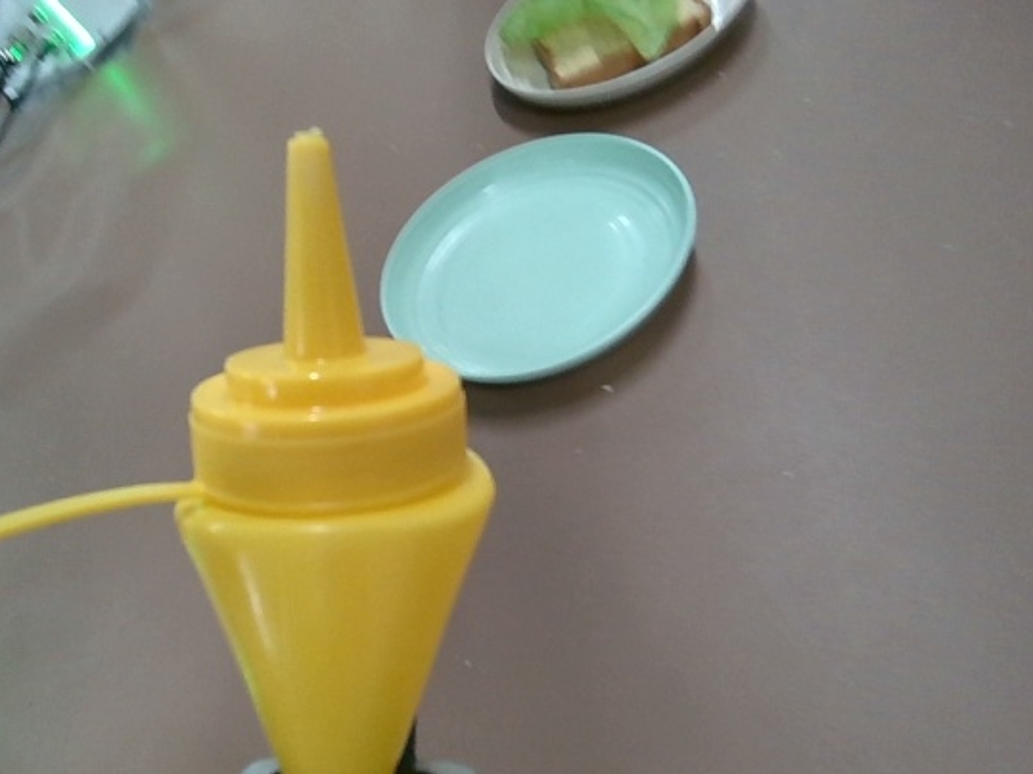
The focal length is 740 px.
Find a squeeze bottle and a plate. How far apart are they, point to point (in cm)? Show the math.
Squeeze bottle: at (332, 527), depth ≈ 9.7 cm
Plate: at (541, 257), depth ≈ 47.9 cm
Gap in the image plane ≈ 16.6 cm
Depth gap = 47.9 - 9.7 = 38.2 cm
Total distance = √(gap in the image plane² + depth gap²) = √(16.6² + 38.2²) = 41.7 cm
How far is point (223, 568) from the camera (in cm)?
10.0
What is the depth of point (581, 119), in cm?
54.0
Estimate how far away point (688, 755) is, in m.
0.303
